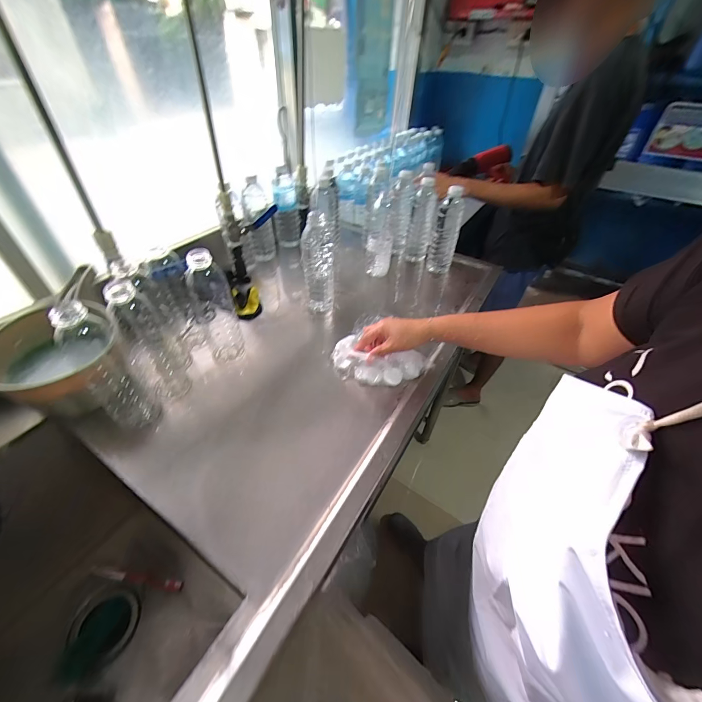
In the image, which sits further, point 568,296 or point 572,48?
point 568,296

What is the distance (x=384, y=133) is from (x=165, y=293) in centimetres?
113.0

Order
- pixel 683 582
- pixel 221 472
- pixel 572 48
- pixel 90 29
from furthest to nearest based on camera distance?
pixel 572 48, pixel 90 29, pixel 221 472, pixel 683 582

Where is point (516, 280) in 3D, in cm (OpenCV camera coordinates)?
(57.6, -24.5, 113.2)

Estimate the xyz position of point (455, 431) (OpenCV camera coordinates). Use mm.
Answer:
(522, 400, 1615)

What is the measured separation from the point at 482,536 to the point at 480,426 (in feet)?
4.396

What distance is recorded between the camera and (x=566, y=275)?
2369 millimetres

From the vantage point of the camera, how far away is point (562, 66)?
94.4cm

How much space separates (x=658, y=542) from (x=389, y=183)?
829 mm

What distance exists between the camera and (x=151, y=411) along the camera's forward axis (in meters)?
0.524

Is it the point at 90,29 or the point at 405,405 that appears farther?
the point at 90,29

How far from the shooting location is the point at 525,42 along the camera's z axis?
48.07 inches

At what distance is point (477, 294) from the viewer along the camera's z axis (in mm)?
780

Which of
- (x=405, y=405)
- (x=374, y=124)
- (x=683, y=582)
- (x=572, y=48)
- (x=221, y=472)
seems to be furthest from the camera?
(x=374, y=124)

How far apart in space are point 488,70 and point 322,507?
1711 millimetres

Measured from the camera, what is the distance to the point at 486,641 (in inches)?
15.73

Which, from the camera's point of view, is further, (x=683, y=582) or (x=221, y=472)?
(x=221, y=472)

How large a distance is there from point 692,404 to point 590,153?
92.9 centimetres

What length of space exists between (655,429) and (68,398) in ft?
2.139

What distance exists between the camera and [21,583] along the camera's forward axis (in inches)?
25.01

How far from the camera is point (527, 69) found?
4.115ft

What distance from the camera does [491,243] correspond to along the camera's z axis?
111.9 cm

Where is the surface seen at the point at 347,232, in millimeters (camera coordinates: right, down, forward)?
(-10, -385, 1060)
